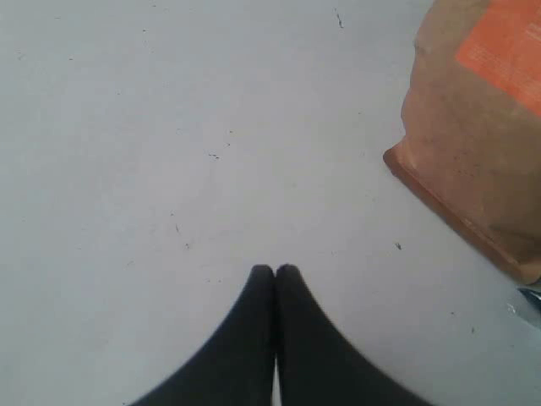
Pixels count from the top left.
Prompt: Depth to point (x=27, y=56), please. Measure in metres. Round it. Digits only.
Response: 0.43

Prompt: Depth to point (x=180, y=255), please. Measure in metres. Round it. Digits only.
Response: 0.26

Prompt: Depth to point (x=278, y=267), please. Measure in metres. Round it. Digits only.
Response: 0.25

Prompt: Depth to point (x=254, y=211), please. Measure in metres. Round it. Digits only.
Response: 0.28

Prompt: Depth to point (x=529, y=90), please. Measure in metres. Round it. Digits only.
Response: 0.20

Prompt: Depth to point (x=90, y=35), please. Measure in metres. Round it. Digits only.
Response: 0.46

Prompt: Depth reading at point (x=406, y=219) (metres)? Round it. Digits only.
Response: 0.28

